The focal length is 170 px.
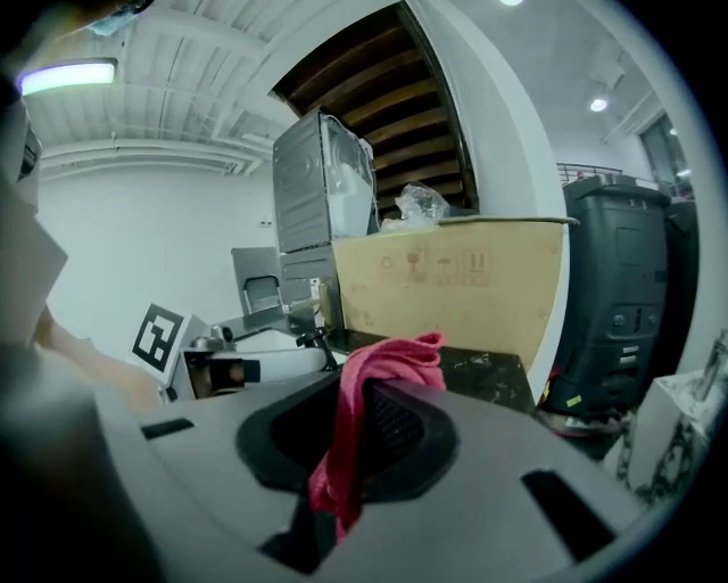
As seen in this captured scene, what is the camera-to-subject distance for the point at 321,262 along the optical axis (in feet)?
2.914

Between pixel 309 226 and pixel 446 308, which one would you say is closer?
pixel 446 308

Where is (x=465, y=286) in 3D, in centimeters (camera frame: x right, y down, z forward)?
(21.2, -0.7, 29.4)

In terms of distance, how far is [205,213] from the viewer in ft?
5.409

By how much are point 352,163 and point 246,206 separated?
1.968 meters

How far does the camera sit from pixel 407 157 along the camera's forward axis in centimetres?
143.8

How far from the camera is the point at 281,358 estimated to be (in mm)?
134

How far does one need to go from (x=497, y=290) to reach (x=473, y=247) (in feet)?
0.306

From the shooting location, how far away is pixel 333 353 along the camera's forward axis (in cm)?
39.9

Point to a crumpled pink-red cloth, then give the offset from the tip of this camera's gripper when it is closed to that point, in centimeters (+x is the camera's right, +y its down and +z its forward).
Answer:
(381, 364), offset (2.3, -0.9, -1.1)

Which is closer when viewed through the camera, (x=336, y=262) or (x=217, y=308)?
(x=336, y=262)

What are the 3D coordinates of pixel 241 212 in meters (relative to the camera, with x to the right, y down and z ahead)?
(-1.574, -1.091, 2.037)

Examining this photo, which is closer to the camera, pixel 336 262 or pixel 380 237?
pixel 380 237

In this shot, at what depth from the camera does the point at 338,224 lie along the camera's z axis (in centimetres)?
83.6

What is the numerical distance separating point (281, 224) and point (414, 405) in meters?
1.185

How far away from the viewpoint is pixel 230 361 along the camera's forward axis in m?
0.119

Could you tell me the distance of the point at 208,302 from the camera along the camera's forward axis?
5.581 ft

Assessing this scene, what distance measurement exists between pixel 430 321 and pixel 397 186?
194.4 cm
